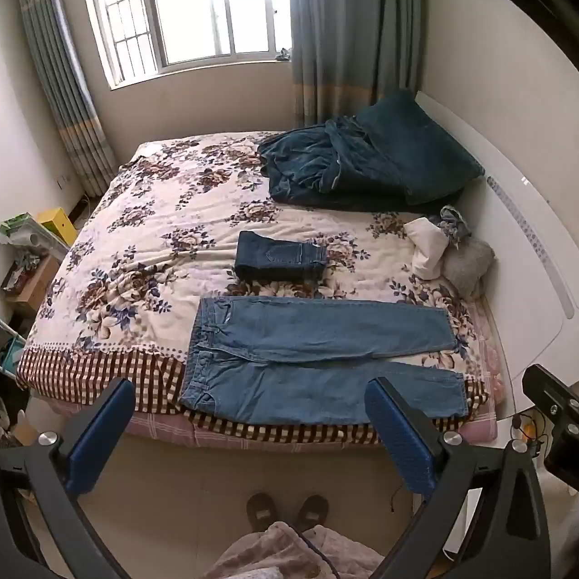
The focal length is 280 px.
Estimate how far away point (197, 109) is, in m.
1.82
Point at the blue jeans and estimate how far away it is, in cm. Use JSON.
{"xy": [270, 361], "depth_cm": 80.6}
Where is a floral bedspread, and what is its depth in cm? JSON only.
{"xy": [157, 244], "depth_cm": 116.7}
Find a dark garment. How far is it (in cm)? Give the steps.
Pixel: (263, 258)
Edges: (236, 253), (324, 268)
Size in the image = sqrt((324 - 236)^2 + (268 - 253)^2) = 89 px
Physical size ≈ 31.7 cm
Depth = focal length * physical size / size in the image = 280 * 31.7 / 89 = 99.7 cm
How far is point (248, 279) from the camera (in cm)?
100.7
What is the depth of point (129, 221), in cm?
129.5
